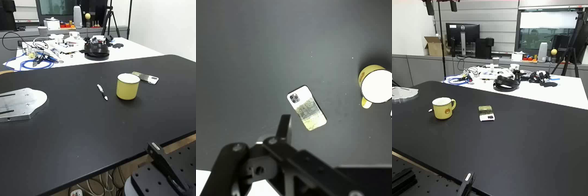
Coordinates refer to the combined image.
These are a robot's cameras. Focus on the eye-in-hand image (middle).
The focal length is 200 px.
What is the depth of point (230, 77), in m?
0.64
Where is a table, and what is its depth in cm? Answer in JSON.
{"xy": [236, 54], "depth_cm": 61.3}
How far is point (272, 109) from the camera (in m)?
0.68
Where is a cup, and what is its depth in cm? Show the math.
Pixel: (378, 85)
Opposite edges: (375, 64), (381, 102)
Size in the image = √((381 - 375)² + (102 - 64)²) = 38 px
True size ≈ 11.0 cm
Depth = focal length · true size / size in the image = 200 · 11.0 / 38 = 57.9 cm
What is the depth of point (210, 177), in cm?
8.6
